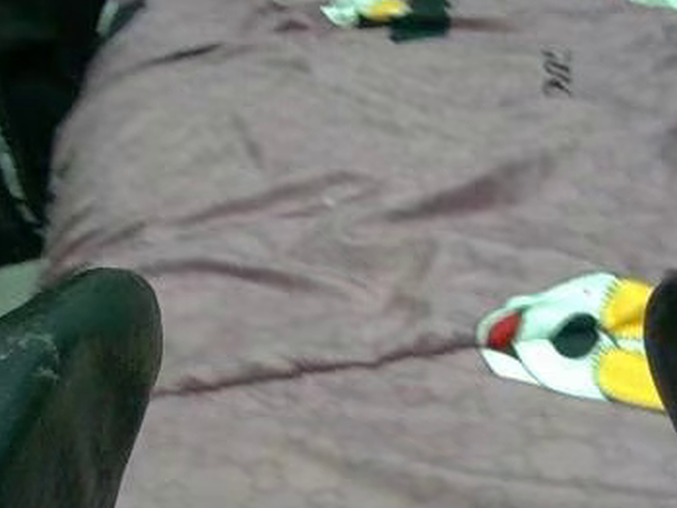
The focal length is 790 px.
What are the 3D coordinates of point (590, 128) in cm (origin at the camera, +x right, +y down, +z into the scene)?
(16.0, -8.0, 50.2)

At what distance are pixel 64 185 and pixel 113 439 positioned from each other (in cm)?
52.7

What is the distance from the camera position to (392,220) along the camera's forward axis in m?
0.423

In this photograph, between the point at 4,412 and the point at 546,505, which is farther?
the point at 546,505

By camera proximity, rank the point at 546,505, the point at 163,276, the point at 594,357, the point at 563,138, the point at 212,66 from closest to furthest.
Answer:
the point at 546,505, the point at 594,357, the point at 163,276, the point at 563,138, the point at 212,66

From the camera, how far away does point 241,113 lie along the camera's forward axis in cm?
56.6

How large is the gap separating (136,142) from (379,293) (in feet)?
0.839

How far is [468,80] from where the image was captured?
589 mm

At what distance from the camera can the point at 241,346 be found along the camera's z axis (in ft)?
1.130

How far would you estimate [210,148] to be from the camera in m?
0.524

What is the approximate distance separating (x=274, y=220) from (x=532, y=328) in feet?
0.531

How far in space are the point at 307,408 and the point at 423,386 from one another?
47 millimetres

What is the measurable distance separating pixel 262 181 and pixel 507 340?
0.199 meters

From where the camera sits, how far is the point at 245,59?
66.1 cm

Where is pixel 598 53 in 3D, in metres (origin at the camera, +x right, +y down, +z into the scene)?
(0.202, -0.156, 0.613)

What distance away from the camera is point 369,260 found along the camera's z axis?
395 millimetres

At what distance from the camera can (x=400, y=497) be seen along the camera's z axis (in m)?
0.264

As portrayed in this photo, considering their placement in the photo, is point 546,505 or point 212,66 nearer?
point 546,505

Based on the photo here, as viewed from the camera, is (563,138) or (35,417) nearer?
(35,417)

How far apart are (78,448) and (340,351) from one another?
0.858 feet

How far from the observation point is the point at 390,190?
17.59 inches

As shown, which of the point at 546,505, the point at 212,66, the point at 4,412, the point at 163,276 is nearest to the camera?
the point at 4,412

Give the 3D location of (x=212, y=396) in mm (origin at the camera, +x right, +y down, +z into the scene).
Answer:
(-51, 57, 319)
